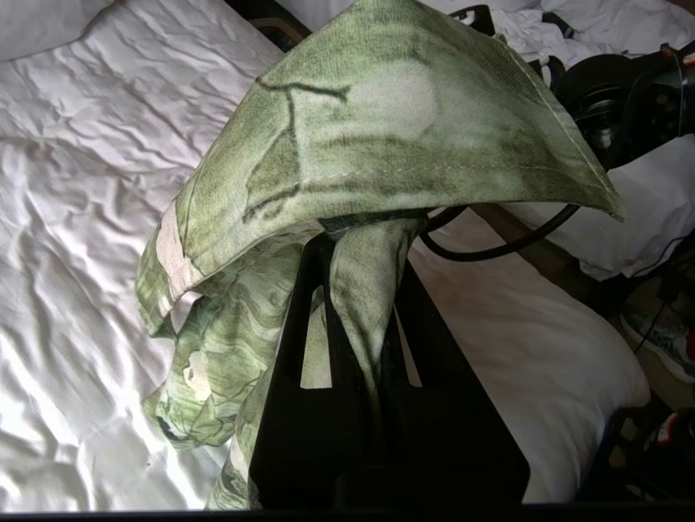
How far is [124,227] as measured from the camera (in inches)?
23.94

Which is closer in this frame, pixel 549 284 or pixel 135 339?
pixel 135 339

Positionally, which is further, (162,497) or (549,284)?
(549,284)

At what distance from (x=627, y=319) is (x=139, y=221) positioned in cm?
140.6

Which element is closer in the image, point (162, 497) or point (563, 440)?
point (162, 497)

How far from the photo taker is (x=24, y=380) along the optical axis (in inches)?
18.41

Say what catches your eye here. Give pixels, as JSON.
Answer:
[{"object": "green shirt", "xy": [381, 138]}]

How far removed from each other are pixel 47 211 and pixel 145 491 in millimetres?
384

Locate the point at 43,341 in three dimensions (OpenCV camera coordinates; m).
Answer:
(-0.341, 0.090, 0.496)

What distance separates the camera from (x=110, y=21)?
2.833 feet

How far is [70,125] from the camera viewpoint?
2.273ft

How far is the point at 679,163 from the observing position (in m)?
1.085

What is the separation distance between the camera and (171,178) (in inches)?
26.88

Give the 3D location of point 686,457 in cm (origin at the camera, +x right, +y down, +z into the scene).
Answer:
(37.0, 21.6, 54.4)

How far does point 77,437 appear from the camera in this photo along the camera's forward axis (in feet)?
1.494

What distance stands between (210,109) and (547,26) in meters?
0.905

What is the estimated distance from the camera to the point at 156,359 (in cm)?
51.7

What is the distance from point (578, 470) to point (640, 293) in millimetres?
1134
